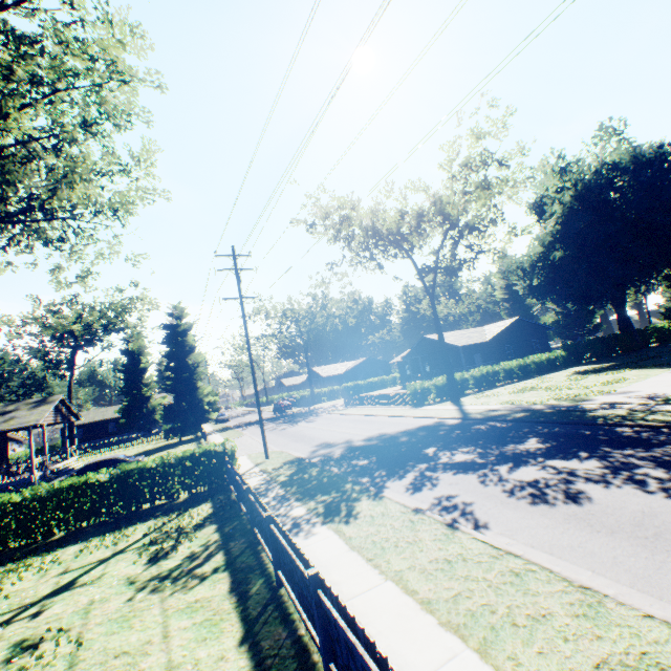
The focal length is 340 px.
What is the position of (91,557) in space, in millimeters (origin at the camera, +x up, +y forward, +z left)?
(-6160, 9320, 6772)

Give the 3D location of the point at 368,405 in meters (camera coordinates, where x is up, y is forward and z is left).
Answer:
(-7.34, 35.34, -3.48)

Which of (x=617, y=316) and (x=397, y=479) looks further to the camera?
(x=617, y=316)

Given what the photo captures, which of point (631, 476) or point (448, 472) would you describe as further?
point (448, 472)

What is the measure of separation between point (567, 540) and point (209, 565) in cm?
725

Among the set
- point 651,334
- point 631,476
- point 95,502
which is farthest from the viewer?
point 651,334

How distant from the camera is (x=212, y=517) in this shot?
10.6 meters

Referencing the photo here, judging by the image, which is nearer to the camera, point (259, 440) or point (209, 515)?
point (209, 515)

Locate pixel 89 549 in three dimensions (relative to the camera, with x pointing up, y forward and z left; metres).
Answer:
(-6.27, 9.80, 7.18)

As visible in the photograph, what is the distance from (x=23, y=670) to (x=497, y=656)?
709 centimetres

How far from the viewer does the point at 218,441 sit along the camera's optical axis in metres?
29.7

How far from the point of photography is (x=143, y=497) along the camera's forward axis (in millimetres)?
12633

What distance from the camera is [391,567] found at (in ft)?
19.3

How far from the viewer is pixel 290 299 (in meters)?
65.4

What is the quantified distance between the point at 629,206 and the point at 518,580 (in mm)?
45595

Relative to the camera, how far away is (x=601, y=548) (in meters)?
5.47

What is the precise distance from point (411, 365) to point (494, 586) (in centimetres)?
5036

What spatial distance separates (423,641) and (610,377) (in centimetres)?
2571

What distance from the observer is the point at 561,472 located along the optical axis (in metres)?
8.80

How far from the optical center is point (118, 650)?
17.4 ft

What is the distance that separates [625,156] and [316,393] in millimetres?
50559

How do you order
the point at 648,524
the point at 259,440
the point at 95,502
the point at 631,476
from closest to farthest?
the point at 648,524
the point at 631,476
the point at 95,502
the point at 259,440

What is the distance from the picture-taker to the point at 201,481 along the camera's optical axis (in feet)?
47.0
